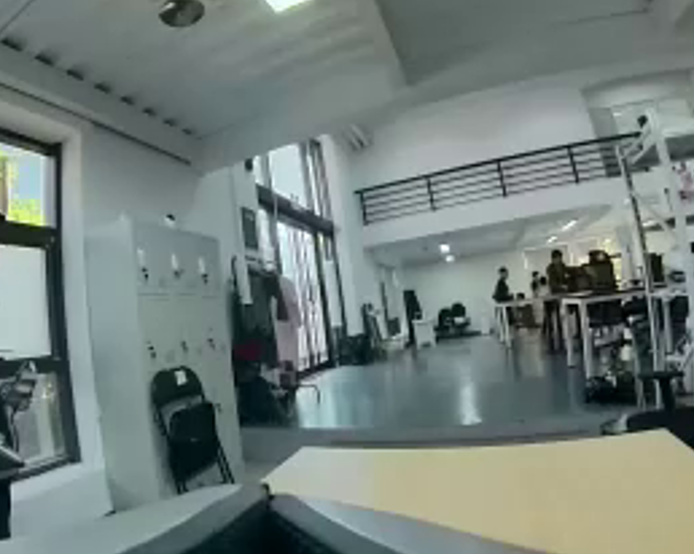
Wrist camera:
Estimate how far from the lens the table at column 611, row 523 is.
Answer: 0.55 metres
Guess how far the point at column 28, row 504 is from the lens.
Answer: 1.52 metres
Length of the straight line joining the point at column 477, row 515 and the table at column 611, row 523?
Answer: 0.23 metres
How far is the point at column 539, row 122 from where the picture was taken?
Answer: 4.45 metres
depth of the point at column 477, row 515
Answer: 0.67 metres
Is the point at column 111, row 332 out past 1.1 metres from the camera? Reply YES or NO.
Answer: YES
Estimate, in the real 3D scene, the distance from the point at column 646, row 160 to the point at column 28, row 504.
Answer: 4.00 metres
